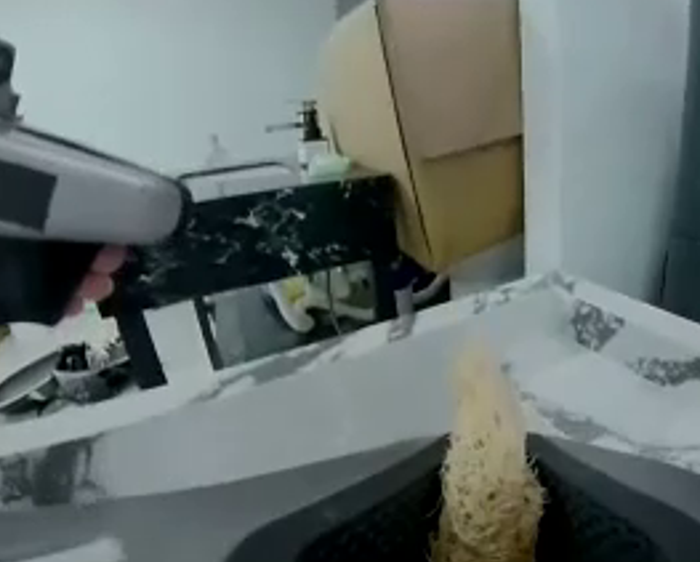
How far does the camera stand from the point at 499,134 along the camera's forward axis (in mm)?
614

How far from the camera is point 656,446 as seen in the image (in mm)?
167

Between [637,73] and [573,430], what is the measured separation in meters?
0.692

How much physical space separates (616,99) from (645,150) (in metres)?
0.135

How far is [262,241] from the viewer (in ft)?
2.204

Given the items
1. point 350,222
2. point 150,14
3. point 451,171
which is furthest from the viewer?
point 150,14

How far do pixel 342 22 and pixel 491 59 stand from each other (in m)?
0.295

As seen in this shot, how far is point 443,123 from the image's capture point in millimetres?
587

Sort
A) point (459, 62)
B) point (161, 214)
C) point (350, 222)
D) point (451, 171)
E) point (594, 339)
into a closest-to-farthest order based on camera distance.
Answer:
point (161, 214)
point (594, 339)
point (459, 62)
point (451, 171)
point (350, 222)

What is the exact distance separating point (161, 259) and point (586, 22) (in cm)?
76.3

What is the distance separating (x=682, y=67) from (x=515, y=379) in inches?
32.04

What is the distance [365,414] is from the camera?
0.868ft

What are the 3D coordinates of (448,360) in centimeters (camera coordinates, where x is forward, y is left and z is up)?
(27.3, -6.6, -5.6)

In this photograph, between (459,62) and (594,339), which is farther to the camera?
(459,62)

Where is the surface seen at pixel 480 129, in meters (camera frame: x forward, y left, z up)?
(0.603, -0.202, 0.250)

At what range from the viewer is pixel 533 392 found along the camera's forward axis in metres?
0.237

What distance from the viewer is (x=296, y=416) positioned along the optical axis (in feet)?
0.816

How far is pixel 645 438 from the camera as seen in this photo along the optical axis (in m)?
0.174

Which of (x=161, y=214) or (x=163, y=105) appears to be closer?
(x=161, y=214)

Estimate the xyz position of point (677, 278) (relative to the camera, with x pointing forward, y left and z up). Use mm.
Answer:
(469, -484, -5)

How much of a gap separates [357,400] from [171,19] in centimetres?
319.9

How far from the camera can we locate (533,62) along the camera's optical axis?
1.785ft
